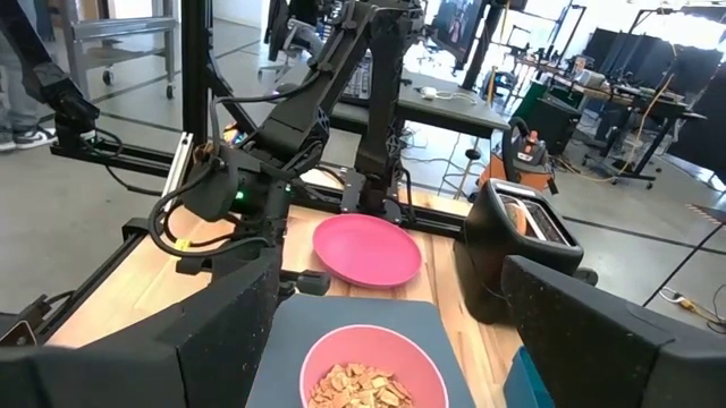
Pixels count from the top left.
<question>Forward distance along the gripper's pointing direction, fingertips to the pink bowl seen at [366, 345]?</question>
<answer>0.246 meters</answer>
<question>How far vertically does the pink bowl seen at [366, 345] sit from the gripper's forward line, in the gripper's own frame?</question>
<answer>0.243 meters down</answer>
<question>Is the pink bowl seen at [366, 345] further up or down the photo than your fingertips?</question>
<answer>down</answer>
